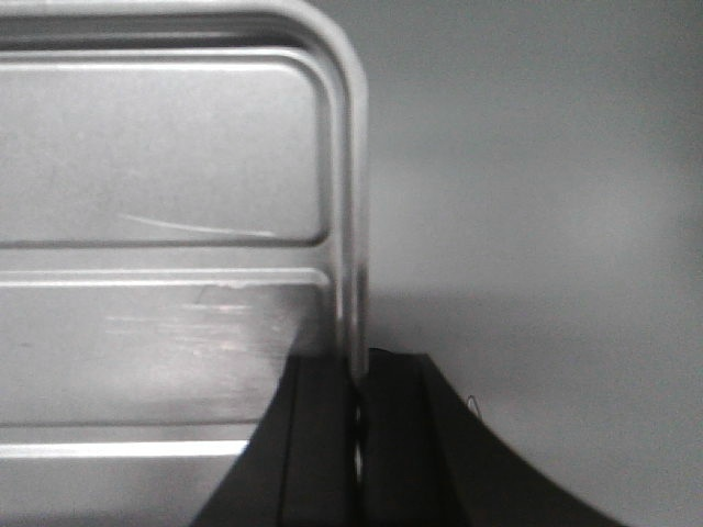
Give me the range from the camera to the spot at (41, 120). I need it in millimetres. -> 107 mm
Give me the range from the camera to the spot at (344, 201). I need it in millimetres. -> 108 mm
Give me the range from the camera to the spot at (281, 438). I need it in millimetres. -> 83 mm
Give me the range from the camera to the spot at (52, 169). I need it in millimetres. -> 109 mm
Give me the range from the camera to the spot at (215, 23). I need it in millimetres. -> 97 mm
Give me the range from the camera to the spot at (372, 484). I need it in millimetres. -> 78 mm
